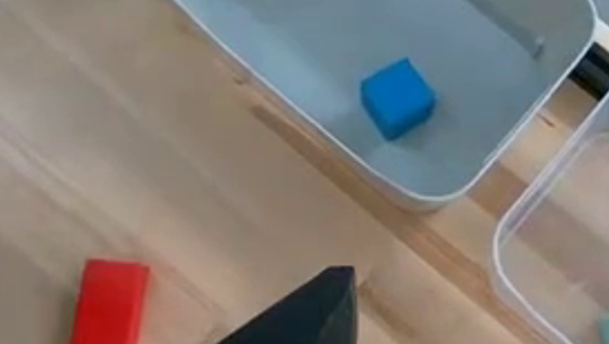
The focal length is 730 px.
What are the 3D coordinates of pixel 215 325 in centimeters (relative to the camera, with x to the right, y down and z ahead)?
(-4.6, 8.2, 40.3)

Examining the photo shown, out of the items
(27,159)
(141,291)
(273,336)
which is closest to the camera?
(273,336)

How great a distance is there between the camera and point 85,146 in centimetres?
43.4

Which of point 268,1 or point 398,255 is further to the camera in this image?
point 268,1

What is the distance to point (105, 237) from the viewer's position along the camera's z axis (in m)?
0.420

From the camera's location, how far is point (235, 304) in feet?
1.330

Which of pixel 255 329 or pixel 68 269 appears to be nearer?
pixel 255 329

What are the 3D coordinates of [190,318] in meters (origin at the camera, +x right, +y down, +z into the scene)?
(-0.059, 0.078, 0.405)

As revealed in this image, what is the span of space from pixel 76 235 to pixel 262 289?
10.4cm

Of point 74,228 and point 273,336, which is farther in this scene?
point 74,228

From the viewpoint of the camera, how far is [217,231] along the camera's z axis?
41.6 centimetres

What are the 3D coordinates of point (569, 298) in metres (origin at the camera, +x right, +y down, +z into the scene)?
(0.150, 0.072, 0.391)

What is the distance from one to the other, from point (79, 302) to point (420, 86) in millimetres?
211

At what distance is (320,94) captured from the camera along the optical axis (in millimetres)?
433

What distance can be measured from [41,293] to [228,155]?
12.2cm

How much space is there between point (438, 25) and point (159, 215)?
0.646ft

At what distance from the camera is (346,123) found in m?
0.427

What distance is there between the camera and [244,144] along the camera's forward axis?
0.429m

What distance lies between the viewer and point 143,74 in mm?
443

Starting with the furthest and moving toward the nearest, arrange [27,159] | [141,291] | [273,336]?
[27,159] > [141,291] > [273,336]

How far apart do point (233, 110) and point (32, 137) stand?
11.1 centimetres

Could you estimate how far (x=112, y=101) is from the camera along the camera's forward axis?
440mm

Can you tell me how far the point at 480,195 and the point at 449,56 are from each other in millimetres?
87
